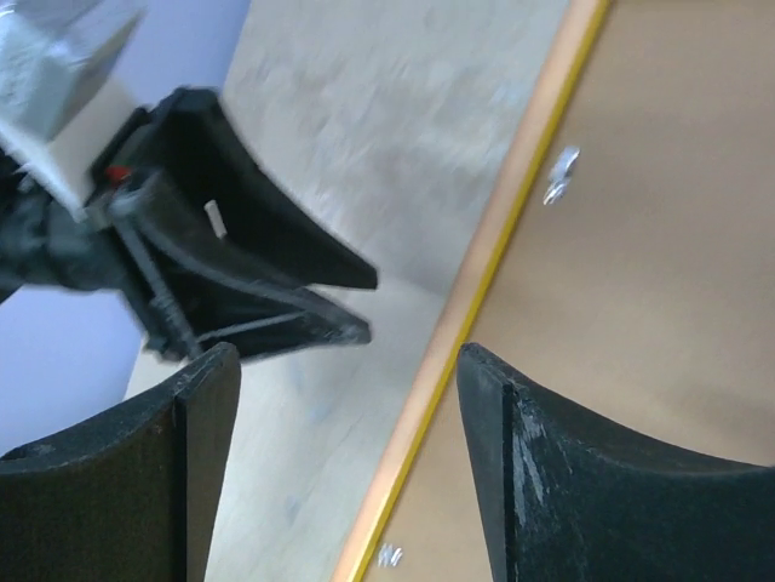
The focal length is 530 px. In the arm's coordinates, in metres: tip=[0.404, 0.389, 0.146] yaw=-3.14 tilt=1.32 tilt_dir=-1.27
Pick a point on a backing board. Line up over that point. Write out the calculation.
Backing board: pixel (702, 218)
Where the gripper would land: (564, 388)
Offset right in the image ≈ 0.064 m
Offset up in the image ≈ 0.058 m
Image right, in the arm's axes = (cos(yaw), sin(yaw)) = (cos(-3.14), sin(-3.14)) = (-1.000, -0.002)
Image up, in the arm's axes = (-sin(yaw), cos(yaw)) = (0.002, -1.000)
Move = offset right × image right + offset up × image up = 0.064 × (-1.000, -0.002) + 0.058 × (0.002, -1.000) = (-0.064, -0.058) m
Goal = tip + move = (0.404, 0.389) + (-0.064, -0.058) = (0.340, 0.331) m
Distance to move = √((-0.064)² + (-0.058)²) = 0.086 m
Lined up before moving (within 0.02 m)? 0.086 ≥ 0.02, so no
